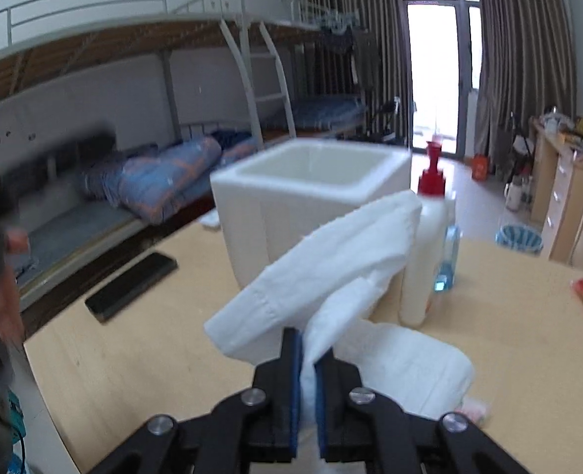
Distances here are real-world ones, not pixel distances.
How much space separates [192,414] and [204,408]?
0.52 inches

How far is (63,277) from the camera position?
1.105 m

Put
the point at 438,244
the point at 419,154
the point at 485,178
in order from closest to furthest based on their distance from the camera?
the point at 438,244 → the point at 485,178 → the point at 419,154

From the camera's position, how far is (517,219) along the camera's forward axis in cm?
191.4

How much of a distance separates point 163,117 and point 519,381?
2822mm

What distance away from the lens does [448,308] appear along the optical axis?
1.072 feet

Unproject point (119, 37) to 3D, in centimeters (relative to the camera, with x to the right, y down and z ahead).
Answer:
(-99.7, -116.4, 125.5)

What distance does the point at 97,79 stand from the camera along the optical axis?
1.760 m

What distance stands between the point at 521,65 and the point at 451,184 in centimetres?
167.3

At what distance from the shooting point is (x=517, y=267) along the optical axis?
367mm

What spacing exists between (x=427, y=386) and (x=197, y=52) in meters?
3.142

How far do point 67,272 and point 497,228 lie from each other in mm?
2633

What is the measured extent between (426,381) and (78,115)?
251.3 cm

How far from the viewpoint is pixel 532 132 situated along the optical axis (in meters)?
2.147

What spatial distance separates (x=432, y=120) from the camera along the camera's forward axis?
323.6 cm

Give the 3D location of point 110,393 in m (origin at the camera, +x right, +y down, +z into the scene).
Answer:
(-0.206, 0.170, 0.263)

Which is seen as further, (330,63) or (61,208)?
(330,63)

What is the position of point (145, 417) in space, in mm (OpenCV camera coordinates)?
(-150, 177, 240)

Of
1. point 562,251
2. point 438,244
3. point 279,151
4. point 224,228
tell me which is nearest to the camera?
point 438,244

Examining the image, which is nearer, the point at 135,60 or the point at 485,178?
the point at 135,60

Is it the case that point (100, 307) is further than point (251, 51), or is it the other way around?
point (251, 51)

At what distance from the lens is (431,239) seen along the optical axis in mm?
257

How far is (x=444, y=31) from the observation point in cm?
258.3
